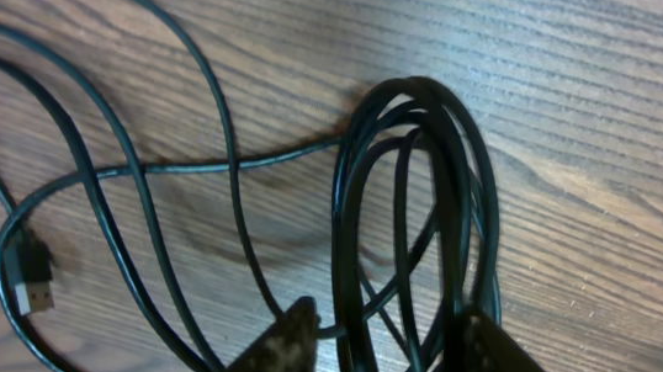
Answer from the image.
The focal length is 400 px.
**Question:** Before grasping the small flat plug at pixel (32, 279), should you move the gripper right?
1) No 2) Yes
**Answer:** 1

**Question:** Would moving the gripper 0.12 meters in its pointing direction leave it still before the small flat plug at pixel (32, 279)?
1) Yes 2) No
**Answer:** 2

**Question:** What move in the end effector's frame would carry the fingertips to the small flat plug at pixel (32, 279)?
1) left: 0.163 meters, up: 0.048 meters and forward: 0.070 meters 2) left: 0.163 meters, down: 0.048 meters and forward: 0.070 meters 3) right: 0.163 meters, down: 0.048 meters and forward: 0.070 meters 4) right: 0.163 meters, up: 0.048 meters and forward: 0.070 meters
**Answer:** 2

